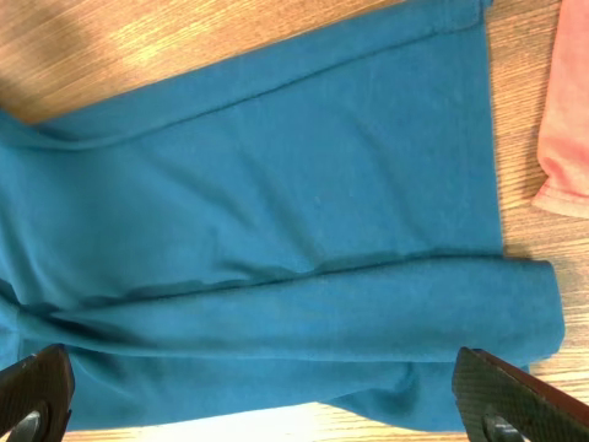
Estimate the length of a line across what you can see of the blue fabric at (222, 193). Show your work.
Physical size ≈ 30.2 cm
Edge pixels: (222, 63), (222, 413)
Apparent size = 413 − 63 = 350 px
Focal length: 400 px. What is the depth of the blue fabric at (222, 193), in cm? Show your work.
Depth = focal length × physical size ÷ apparent size = 400 × 30.2 ÷ 350 = 34.5 cm
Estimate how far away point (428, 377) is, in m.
0.284
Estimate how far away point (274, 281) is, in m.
0.336
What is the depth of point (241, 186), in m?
0.341
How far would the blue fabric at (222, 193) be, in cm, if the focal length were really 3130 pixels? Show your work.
Depth = focal length × physical size ÷ apparent size = 3130 × 30.2 ÷ 350 = 270.1 cm
